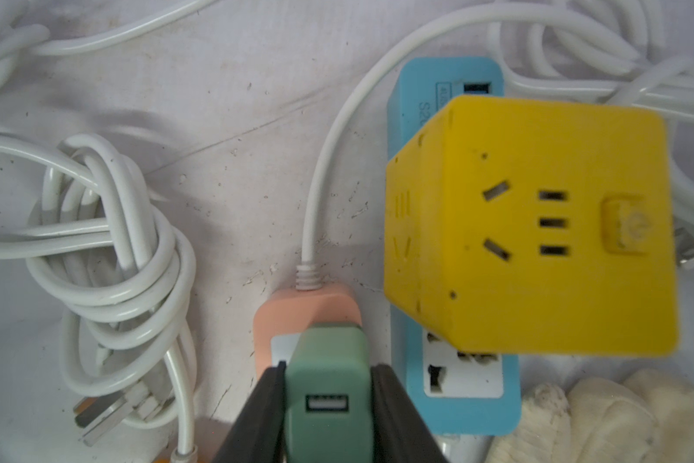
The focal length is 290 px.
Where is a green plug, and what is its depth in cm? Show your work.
Pixel: (329, 427)
Edges: (286, 403), (371, 403)
Size in pixels = 371 - 286 = 85 px
Real size ≈ 2.4 cm
Depth = focal length * real size / size in pixels = 290 * 2.4 / 85 = 8.2 cm
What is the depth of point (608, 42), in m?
0.142
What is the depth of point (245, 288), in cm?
16.3
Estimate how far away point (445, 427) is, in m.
0.126
